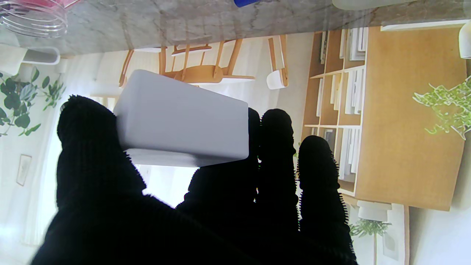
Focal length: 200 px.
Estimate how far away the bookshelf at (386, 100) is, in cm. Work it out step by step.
True size ≈ 34.3 cm
Edges: (375, 201), (394, 31)
Size in the image = sqrt((394 - 375)^2 + (201 - 31)^2) = 171 px
Depth = focal length * true size / size in the image = 200 * 34.3 / 171 = 40.1 cm
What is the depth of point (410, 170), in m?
0.367
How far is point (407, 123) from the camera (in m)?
0.372
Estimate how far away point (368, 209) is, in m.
0.390
